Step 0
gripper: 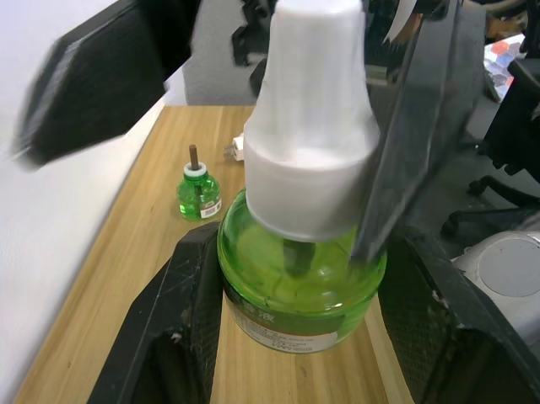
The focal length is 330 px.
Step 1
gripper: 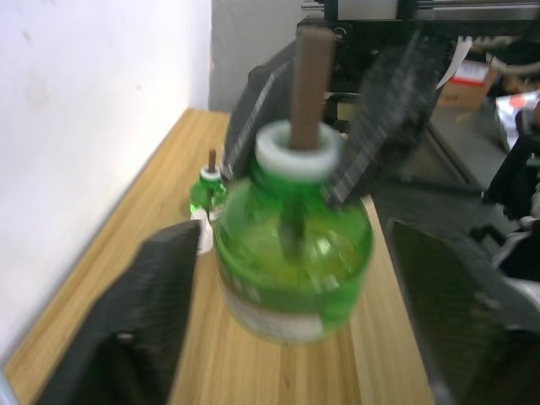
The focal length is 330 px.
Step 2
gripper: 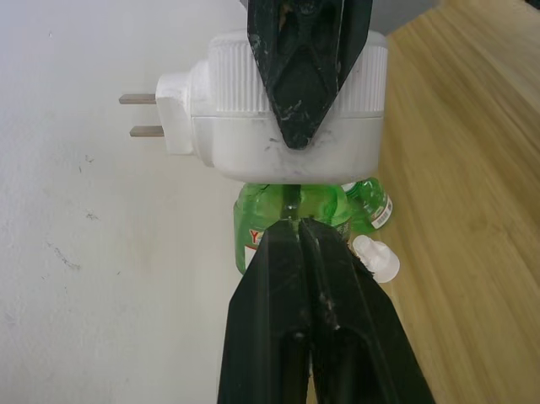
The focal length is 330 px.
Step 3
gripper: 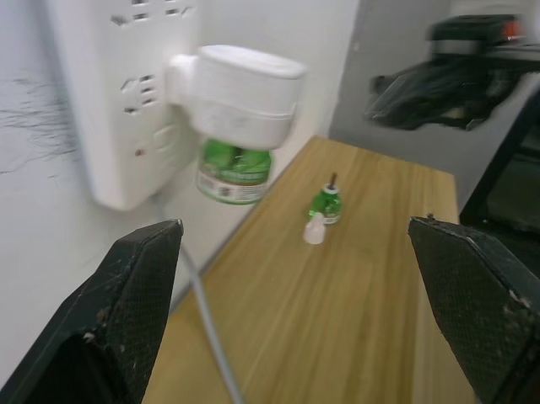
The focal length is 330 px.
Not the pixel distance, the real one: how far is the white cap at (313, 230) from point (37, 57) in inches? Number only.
13.4
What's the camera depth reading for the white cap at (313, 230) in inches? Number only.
16.8
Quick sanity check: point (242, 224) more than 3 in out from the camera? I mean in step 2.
Yes
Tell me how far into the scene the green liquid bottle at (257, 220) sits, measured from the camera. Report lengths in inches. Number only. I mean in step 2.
4.1
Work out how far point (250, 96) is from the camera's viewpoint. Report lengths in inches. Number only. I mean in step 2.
3.3
